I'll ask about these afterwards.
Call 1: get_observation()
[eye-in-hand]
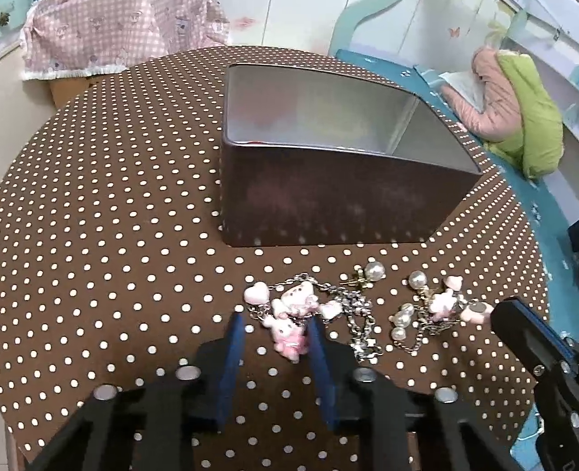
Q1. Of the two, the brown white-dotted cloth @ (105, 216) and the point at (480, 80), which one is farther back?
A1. point at (480, 80)

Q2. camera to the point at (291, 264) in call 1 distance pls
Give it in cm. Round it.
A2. 15

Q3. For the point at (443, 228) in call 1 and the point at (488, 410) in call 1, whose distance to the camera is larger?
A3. point at (443, 228) in call 1

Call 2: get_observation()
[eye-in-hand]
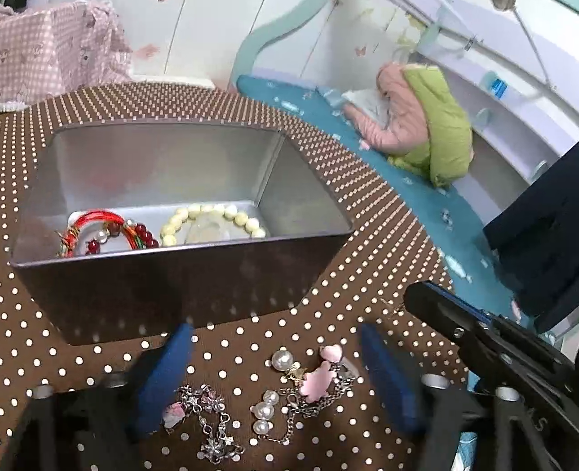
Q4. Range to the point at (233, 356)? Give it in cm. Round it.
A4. 13

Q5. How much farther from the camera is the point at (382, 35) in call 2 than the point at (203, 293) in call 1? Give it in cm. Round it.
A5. 125

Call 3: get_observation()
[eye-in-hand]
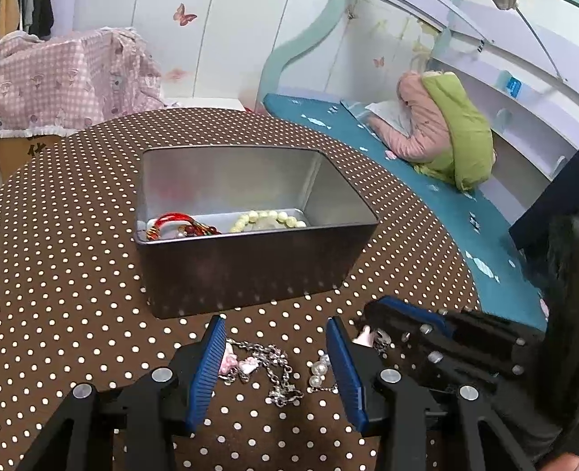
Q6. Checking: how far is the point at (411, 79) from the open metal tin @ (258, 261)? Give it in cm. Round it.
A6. 151

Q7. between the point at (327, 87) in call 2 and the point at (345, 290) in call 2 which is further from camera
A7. point at (327, 87) in call 2

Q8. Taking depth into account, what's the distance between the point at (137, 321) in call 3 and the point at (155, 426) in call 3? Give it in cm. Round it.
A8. 12

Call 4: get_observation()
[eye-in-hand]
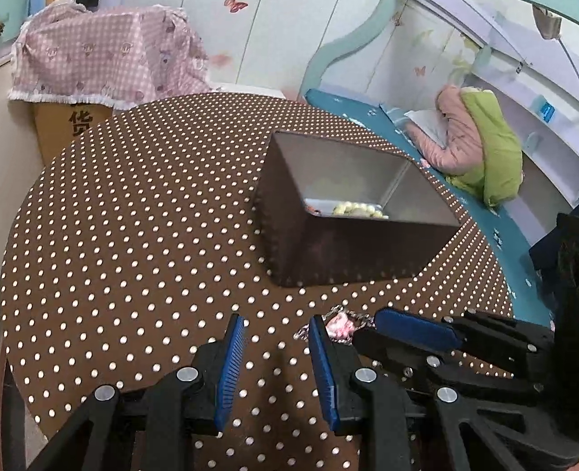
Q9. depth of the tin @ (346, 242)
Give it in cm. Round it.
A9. 16

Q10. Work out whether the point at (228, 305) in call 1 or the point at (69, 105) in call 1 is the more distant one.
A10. point at (69, 105) in call 1

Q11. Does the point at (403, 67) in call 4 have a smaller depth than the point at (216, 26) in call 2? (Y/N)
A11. N

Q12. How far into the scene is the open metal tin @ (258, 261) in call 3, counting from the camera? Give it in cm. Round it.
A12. 15

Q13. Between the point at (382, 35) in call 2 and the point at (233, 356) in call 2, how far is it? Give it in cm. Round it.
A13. 197

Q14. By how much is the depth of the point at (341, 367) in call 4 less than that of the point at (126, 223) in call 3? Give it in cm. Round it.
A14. 12

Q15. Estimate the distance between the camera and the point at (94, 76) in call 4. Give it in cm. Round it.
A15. 60

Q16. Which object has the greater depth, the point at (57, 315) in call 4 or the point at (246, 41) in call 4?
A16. point at (246, 41) in call 4

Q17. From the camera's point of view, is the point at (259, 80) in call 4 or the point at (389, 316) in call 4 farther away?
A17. point at (259, 80) in call 4

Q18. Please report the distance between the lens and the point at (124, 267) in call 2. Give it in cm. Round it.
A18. 8

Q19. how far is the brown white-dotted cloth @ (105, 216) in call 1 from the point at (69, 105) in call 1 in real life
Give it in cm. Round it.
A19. 21

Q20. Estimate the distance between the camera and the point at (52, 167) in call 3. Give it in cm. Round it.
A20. 23

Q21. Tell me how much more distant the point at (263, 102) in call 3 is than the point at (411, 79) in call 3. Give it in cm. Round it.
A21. 24

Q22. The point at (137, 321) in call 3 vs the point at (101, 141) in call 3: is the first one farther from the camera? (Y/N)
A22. N

